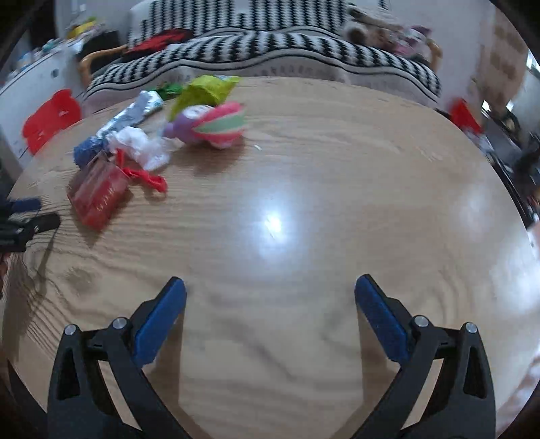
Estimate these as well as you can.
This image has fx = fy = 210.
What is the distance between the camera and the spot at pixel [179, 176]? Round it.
17 centimeters.
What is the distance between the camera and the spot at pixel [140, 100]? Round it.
23 centimeters.
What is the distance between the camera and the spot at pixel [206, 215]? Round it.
14 centimeters.
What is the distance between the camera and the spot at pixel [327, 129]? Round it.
21 centimeters.
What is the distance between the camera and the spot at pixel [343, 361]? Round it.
9 centimeters.
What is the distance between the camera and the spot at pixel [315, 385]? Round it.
8 centimeters.
